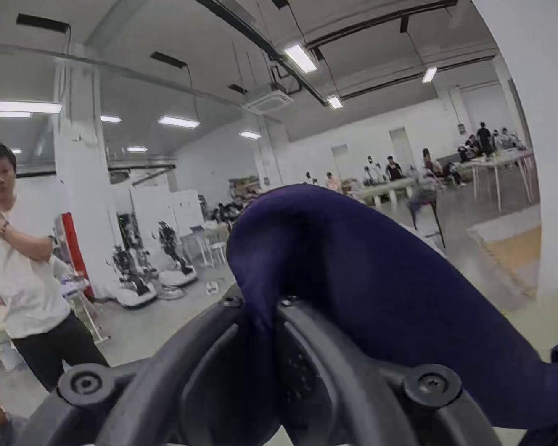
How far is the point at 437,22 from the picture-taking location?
486.4 cm

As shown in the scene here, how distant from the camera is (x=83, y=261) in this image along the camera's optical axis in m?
3.306

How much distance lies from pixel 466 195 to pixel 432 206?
3.132 meters

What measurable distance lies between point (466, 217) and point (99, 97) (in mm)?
7246

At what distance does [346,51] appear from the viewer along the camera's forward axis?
6.591 m

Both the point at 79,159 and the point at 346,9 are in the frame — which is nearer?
the point at 79,159

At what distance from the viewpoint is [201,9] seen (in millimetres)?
3405

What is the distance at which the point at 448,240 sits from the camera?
9.155 feet

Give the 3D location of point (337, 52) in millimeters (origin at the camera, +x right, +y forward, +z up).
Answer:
(2132, 6589, 5716)

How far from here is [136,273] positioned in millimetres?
3202

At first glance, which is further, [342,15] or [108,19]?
[342,15]

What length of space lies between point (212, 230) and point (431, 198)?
165.23 inches

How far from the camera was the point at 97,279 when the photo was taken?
333.2cm

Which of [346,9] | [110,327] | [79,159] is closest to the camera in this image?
[110,327]

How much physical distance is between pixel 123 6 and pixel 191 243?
526.4 cm

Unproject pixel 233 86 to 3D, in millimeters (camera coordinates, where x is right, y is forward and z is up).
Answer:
(-1592, 7448, 4838)

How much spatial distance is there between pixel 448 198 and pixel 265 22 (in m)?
6.197

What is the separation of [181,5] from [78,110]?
2.964 meters

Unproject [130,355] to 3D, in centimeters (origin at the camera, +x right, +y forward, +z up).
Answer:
(-145.2, 189.8, -141.7)

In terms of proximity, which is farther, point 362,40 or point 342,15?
point 362,40

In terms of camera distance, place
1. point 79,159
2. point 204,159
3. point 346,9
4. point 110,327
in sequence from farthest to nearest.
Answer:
point 204,159, point 346,9, point 79,159, point 110,327

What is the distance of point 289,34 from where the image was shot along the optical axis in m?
5.103

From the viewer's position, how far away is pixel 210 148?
365.44 inches
